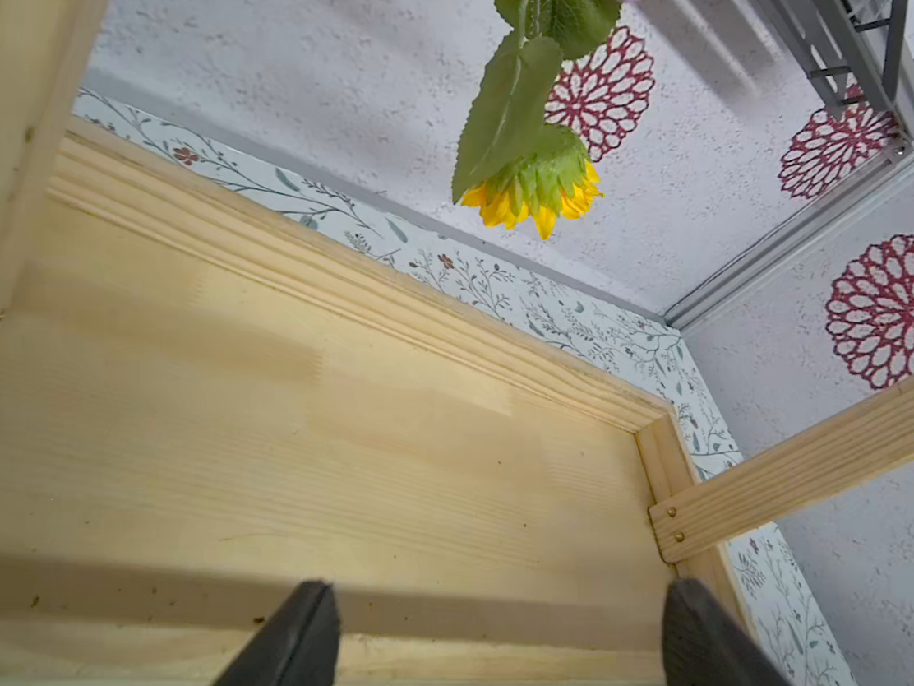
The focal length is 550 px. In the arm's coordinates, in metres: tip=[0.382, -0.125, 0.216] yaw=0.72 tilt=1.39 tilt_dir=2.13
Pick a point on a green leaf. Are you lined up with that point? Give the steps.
Green leaf: at (580, 15)
Spot straight below the gripper: below the image
Gap right in the image ≈ 0.011 m
Gap up in the image ≈ 0.248 m
Image right, in the arm's axes = (cos(yaw), sin(yaw)) = (cos(0.72), sin(0.72)) = (0.752, 0.659)
Image up, in the arm's axes = (-sin(yaw), cos(yaw)) = (-0.659, 0.752)
Move = gap right * image right + gap up * image up = 0.011 * (0.752, 0.659) + 0.248 * (-0.659, 0.752) = (-0.155, 0.194) m
New position = tip + move = (0.382, -0.125) + (-0.155, 0.194) = (0.227, 0.069) m
Length of the move = sqrt((-0.155)^2 + 0.194^2) = 0.248 m
Lined up (within 0.02 m)? 0.248 >= 0.02, so no
